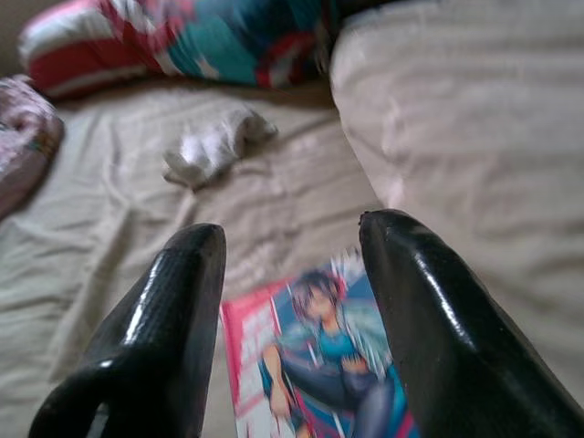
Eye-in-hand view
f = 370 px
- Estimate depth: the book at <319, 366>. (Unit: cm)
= 29
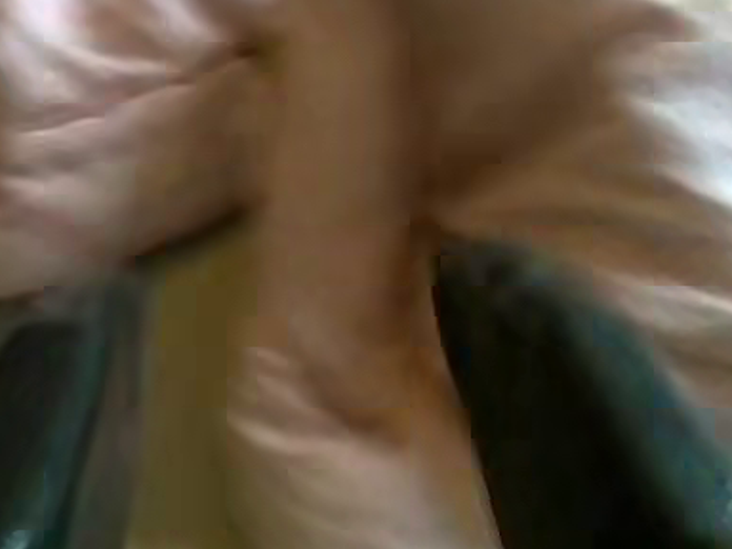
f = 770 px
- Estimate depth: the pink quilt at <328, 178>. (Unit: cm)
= 24
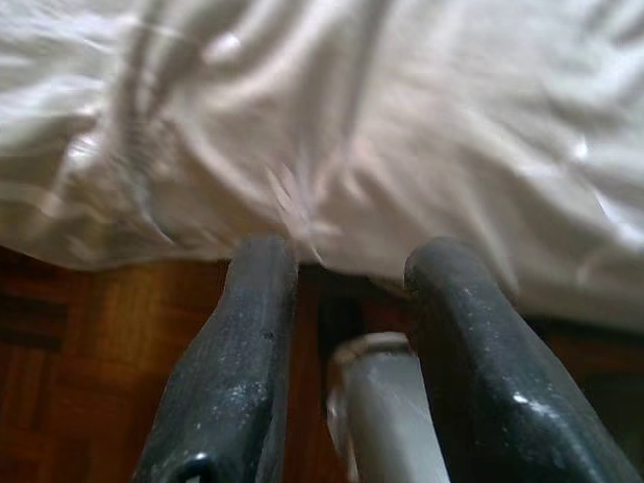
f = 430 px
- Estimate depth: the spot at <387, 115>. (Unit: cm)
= 23
